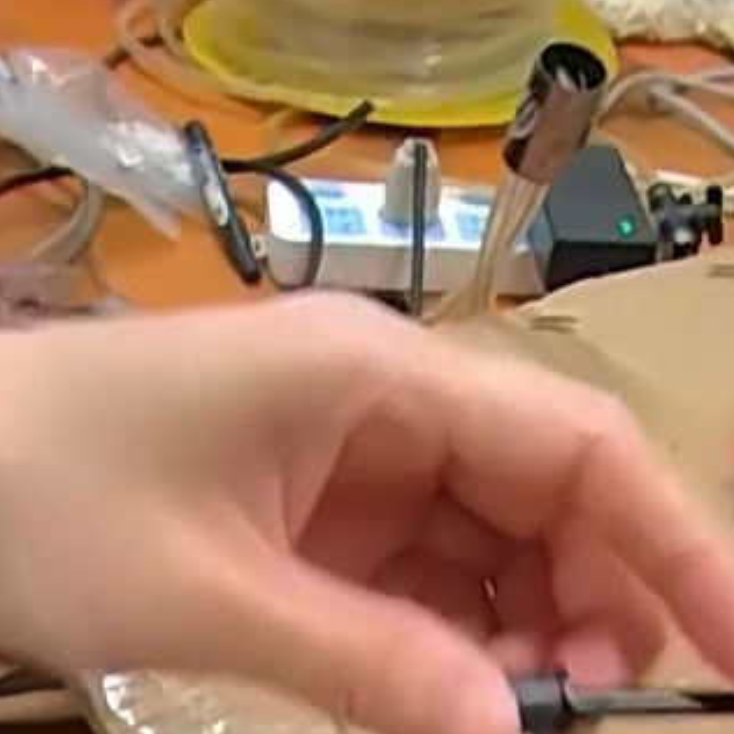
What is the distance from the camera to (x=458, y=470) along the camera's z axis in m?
0.222

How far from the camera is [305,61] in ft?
3.208

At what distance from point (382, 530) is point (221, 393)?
0.039 m

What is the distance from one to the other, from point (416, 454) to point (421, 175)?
517 mm

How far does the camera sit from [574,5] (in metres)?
0.989

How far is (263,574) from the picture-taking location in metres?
0.195

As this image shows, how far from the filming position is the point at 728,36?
3.720 ft

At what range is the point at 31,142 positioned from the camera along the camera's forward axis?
84.1cm

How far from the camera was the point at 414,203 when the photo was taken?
0.709 m

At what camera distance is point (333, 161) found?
2.591 feet

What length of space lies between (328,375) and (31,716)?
12.43 inches

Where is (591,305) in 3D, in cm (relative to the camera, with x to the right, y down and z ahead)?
(7.2, -1.9, 45.6)

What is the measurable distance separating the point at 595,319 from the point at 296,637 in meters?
0.274

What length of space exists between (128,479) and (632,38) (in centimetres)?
99.9

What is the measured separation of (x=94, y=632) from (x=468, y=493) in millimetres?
64

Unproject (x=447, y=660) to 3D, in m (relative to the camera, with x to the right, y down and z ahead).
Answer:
(0.011, 0.040, 0.191)

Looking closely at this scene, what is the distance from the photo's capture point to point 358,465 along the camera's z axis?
0.205 metres

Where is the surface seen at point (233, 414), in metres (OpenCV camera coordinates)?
(-0.018, 0.007, 0.195)
